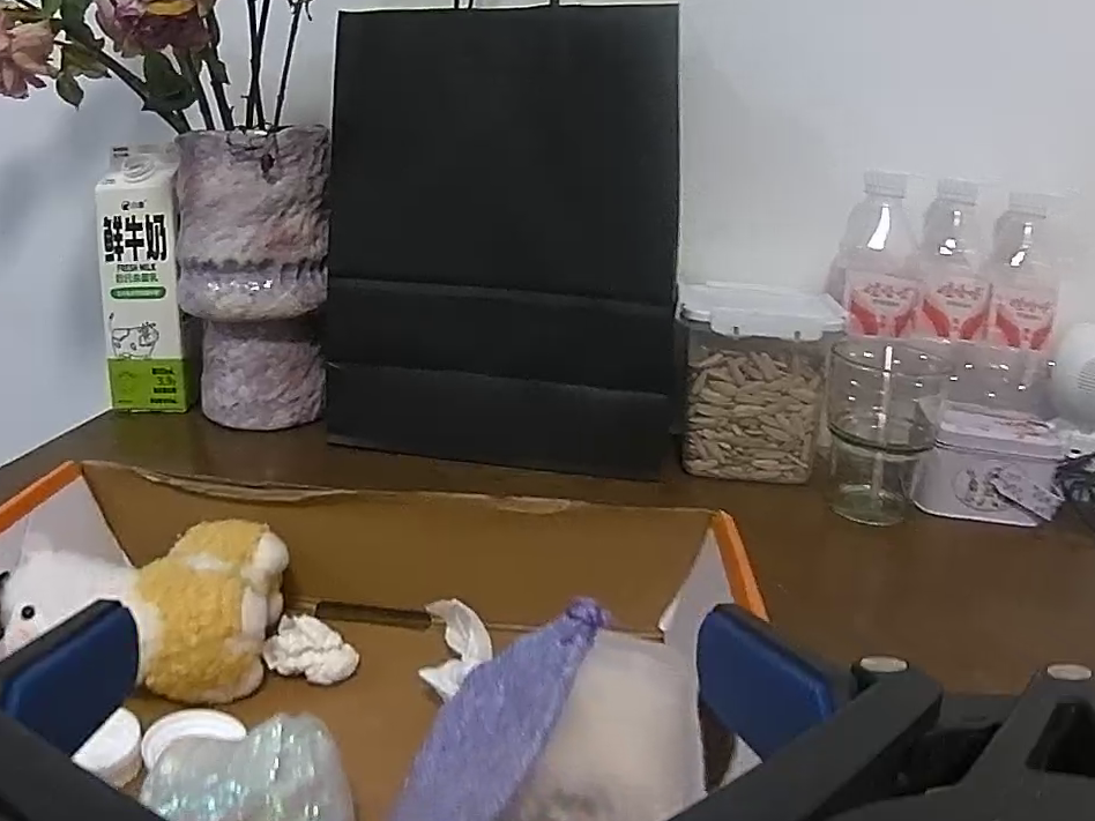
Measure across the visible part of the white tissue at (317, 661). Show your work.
Physical size ≈ 3.6 cm
Edges: (278, 632), (344, 680)
Size in the image = √((344 − 278)² + (680 − 632)²) = 82 px
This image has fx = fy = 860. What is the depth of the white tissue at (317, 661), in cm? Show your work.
Distance from the camera = focal length × physical size / size in the image = 860 × 3.6 / 82 = 37.8 cm
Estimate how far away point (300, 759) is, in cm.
24.0
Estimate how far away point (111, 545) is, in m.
0.434
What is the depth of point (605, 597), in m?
0.397
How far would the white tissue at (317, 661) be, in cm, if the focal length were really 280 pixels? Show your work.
Distance from the camera = focal length × physical size / size in the image = 280 × 3.6 / 82 = 12.3 cm
